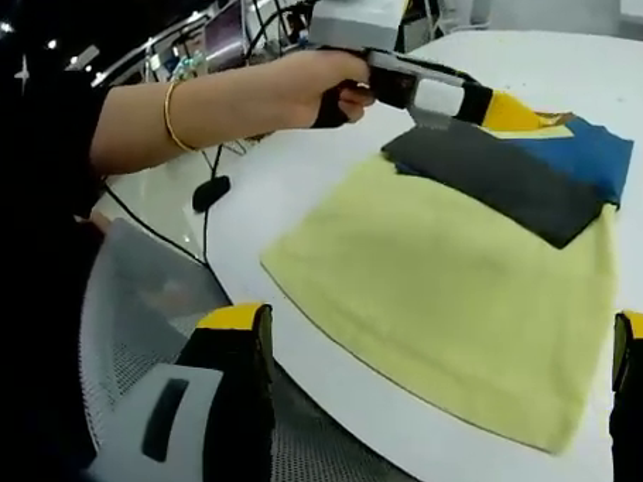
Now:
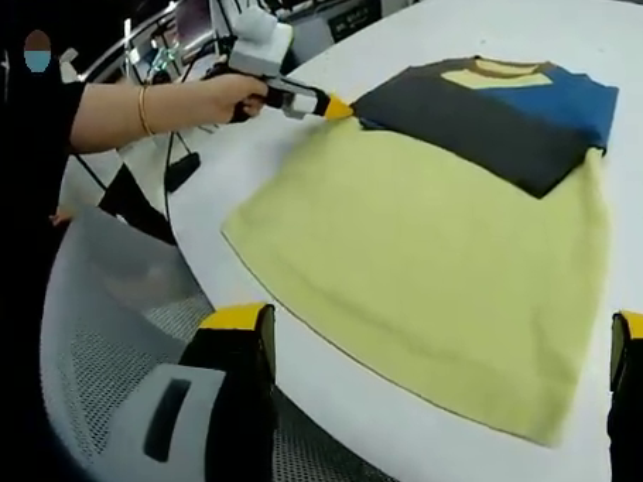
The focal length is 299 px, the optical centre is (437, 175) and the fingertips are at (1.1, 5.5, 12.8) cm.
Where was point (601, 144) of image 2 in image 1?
[615, 200]
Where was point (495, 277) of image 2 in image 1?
[518, 316]
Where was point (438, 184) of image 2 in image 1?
[469, 231]
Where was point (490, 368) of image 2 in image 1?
[510, 390]
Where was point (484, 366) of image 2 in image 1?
[504, 389]
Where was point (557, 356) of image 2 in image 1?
[567, 381]
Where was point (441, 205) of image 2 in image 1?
[471, 251]
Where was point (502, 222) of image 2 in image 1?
[526, 269]
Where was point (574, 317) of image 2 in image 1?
[584, 350]
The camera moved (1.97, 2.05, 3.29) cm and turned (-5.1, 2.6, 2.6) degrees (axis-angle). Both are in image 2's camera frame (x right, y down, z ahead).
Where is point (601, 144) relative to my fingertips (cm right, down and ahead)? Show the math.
In image 1: (615, 200)
Lens distortion: too large to triangulate
Estimated depth ≈ 25.4 cm
Right of the camera ≈ 15.7 cm
Down from the camera ≈ -3.0 cm
Offset = (right, down, depth) - fingertips = (15.7, -3.0, 25.4) - (1.1, 5.5, 12.8) = (14.6, -8.5, 12.6) cm
Would the fingertips close on that exact spot? no
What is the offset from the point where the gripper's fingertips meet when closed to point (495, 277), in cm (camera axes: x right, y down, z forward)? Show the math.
In image 1: (518, 316)
Lens distortion: too large to triangulate
Estimated depth ≈ 19.3 cm
Right of the camera ≈ 4.0 cm
Down from the camera ≈ 7.0 cm
Offset = (right, down, depth) - fingertips = (4.0, 7.0, 19.3) - (1.1, 5.5, 12.8) = (2.9, 1.5, 6.5) cm
Would the fingertips close on that exact spot? no
